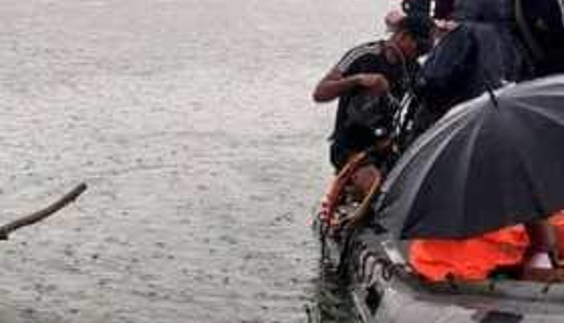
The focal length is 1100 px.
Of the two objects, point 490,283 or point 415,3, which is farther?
point 415,3

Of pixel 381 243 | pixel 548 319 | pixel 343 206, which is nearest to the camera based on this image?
pixel 548 319

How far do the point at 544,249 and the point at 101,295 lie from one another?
4841 millimetres

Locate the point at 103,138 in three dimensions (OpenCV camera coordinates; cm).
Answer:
(-337, -44, 2075)

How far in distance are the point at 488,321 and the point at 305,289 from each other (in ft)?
13.3

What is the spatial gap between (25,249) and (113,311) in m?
2.38

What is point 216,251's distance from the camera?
13185mm

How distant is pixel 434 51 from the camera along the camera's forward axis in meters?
9.85

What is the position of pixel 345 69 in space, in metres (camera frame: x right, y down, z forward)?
(0.65, -0.94, 11.54)

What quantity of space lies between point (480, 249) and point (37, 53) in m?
29.3

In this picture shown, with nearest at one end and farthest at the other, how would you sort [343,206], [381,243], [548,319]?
[548,319] → [381,243] → [343,206]

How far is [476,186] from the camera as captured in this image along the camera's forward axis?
7815mm

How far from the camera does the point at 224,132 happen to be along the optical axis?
73.8ft

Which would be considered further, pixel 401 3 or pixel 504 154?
pixel 401 3

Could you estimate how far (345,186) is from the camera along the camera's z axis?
39.4ft

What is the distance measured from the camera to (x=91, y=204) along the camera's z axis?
49.8 feet

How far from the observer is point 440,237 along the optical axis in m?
7.97

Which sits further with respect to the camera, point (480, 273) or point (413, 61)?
point (413, 61)

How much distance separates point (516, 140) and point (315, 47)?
39.3 metres

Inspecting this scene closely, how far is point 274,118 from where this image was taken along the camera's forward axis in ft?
82.2

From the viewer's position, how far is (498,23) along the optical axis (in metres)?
9.72

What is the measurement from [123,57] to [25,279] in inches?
1001

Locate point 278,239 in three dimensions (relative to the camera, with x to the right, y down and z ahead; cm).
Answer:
(-4, 98, 1400)
